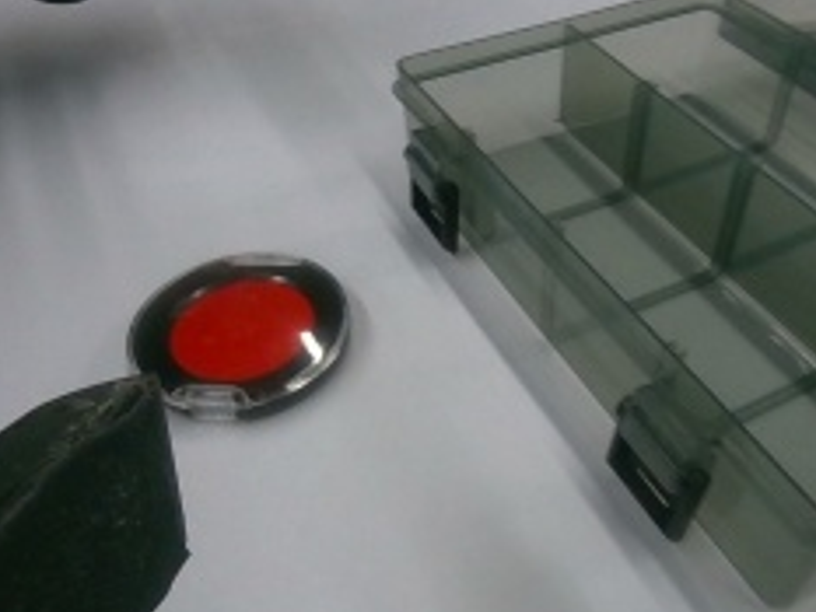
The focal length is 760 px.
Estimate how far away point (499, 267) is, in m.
0.23
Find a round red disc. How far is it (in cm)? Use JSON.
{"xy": [239, 330], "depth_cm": 21.5}
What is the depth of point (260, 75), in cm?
32.4
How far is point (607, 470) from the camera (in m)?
0.19
